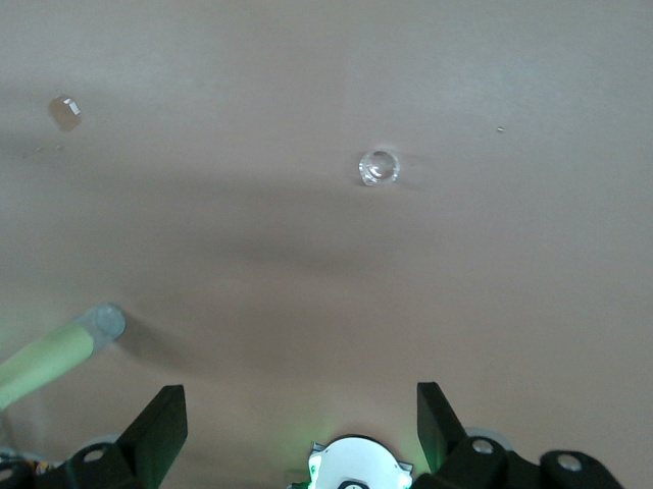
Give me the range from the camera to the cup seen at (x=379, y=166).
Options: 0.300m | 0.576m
0.576m

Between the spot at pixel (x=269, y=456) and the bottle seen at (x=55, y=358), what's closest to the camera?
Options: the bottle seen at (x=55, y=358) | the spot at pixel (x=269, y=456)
the bottle seen at (x=55, y=358)

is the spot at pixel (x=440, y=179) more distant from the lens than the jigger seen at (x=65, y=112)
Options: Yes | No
No

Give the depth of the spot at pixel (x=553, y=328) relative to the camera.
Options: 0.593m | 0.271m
0.593m

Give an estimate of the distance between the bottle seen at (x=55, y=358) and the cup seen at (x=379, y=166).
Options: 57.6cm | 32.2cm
57.6cm

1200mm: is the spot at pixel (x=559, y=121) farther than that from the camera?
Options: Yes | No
No

